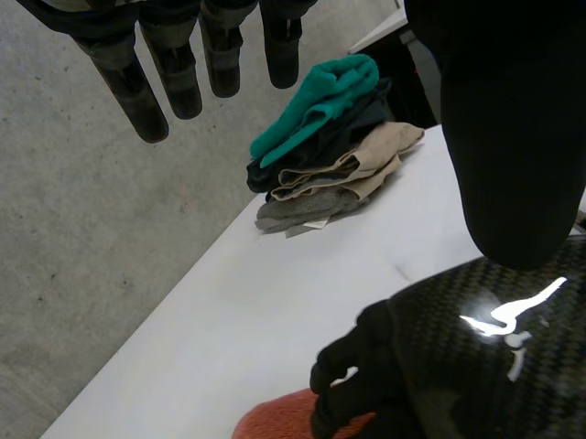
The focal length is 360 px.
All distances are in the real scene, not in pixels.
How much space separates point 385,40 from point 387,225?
4.904 feet

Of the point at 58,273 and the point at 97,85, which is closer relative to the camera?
the point at 58,273

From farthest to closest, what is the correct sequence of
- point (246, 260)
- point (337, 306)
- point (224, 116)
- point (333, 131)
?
point (224, 116) → point (246, 260) → point (333, 131) → point (337, 306)

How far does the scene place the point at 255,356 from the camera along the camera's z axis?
40.4 cm

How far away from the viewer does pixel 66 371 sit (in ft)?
1.859

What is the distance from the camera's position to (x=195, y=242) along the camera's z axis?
0.805 m

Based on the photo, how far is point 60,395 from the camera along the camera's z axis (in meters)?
0.555

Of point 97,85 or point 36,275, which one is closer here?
point 36,275

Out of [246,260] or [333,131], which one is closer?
[333,131]

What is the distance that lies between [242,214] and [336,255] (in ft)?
1.500

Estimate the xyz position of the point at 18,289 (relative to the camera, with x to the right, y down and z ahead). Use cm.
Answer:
(-41.8, 10.2, 54.1)

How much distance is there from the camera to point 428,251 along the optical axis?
0.399 m

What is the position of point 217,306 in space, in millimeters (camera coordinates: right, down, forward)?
(-119, 131, 557)

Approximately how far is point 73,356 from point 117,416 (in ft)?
0.601

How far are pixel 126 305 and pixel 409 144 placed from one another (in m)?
0.586

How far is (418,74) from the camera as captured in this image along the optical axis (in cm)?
159.5

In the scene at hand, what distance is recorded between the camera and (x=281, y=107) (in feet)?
3.798

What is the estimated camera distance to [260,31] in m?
1.147

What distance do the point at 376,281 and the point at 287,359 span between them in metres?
0.129

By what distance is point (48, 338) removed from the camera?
1.830ft

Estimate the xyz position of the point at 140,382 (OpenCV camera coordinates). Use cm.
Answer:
(-21.3, 22.3, 49.5)

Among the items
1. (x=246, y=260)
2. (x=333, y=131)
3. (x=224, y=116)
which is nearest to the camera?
(x=333, y=131)

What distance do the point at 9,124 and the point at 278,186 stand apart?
443mm
